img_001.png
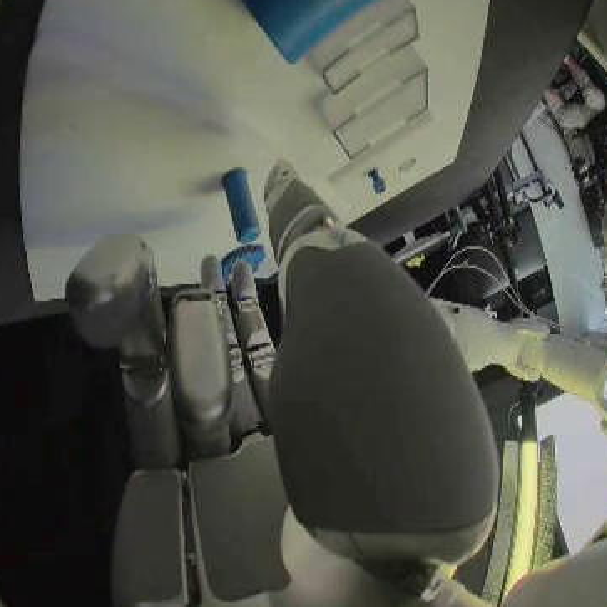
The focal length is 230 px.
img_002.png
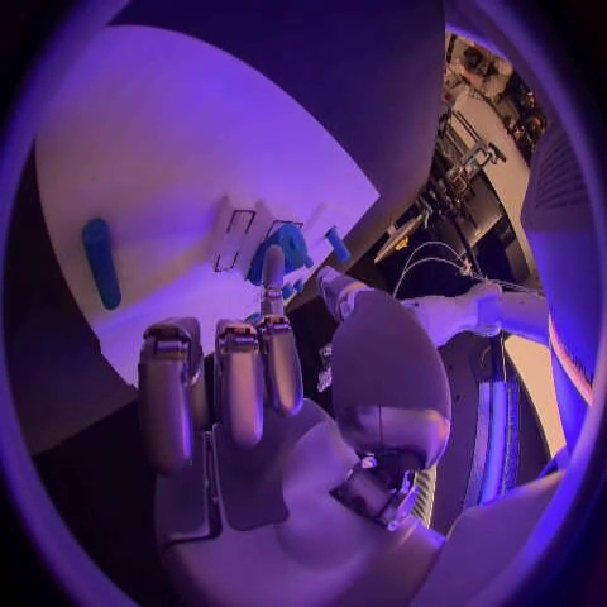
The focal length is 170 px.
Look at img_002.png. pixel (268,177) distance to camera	11.5 cm.
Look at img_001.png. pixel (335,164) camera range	19.1 cm.
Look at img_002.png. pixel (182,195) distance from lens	8.0 cm.
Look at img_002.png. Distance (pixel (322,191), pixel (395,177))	20.4 cm.
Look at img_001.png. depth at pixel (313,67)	9.5 cm.
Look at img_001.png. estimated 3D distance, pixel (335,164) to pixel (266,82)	10.7 cm.
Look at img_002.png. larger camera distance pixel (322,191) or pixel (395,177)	Pixel (395,177).
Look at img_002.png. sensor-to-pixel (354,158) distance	15.6 cm.
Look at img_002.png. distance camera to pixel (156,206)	7.3 cm.
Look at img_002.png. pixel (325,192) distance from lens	17.5 cm.
